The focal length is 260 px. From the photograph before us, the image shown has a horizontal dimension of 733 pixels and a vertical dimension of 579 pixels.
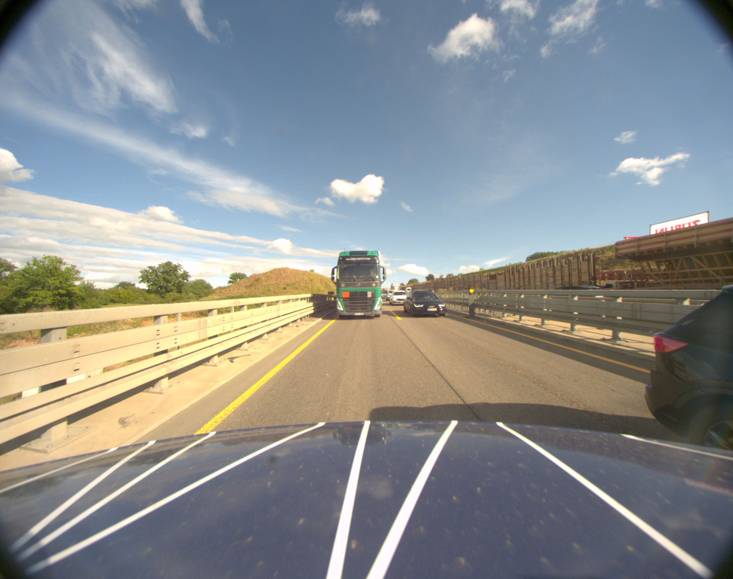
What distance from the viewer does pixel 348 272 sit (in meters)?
15.4

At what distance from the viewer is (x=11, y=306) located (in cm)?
7321

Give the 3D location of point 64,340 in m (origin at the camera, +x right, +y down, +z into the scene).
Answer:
(-3.10, 0.49, 2.63)

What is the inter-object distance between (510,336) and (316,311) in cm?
1004

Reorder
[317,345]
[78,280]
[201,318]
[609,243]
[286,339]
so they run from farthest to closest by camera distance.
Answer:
[78,280] → [609,243] → [286,339] → [317,345] → [201,318]

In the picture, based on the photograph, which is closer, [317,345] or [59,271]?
[317,345]

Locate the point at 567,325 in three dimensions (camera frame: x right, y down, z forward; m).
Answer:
(6.04, 1.01, 7.79)

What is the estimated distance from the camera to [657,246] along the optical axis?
64.8 feet

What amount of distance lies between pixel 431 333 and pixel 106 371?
8421 millimetres

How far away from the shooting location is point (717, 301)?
2.11 m

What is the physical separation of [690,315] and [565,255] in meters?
95.2

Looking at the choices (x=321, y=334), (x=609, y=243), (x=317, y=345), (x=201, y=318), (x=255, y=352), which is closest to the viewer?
(x=201, y=318)

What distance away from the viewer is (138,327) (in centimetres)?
346

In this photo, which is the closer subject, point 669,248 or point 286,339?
point 286,339

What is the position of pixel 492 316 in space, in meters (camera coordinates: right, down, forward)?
(6.30, 1.22, 13.02)

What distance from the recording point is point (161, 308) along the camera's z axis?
4493 centimetres

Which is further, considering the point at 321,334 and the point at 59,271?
the point at 59,271

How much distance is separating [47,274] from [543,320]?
103 meters

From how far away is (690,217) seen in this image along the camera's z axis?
17814 mm

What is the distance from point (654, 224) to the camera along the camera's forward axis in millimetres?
19913

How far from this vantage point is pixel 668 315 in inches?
90.4

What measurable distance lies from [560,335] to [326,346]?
7.29 m

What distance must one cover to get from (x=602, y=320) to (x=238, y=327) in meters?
9.08
